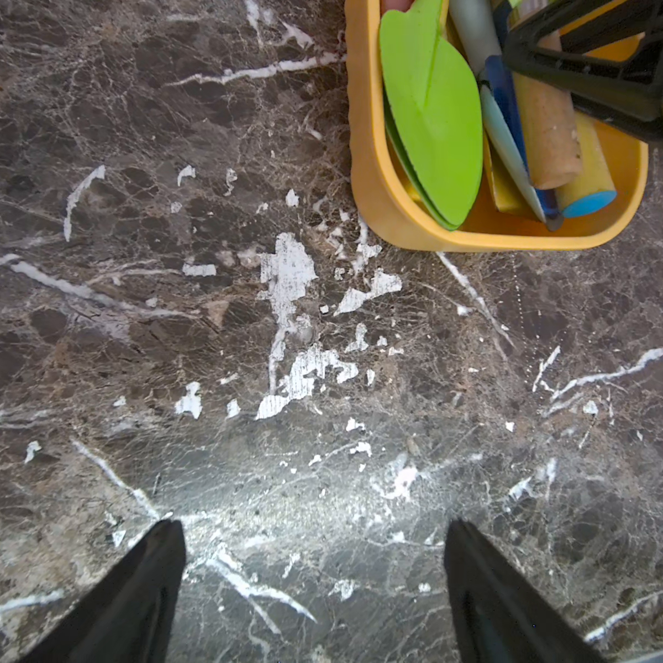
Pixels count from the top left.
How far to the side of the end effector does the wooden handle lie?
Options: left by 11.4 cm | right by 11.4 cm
right by 11.4 cm
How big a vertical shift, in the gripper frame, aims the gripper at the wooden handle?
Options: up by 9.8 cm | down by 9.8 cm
up by 9.8 cm
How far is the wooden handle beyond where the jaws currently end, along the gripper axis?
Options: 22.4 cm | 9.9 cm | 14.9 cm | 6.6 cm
14.9 cm
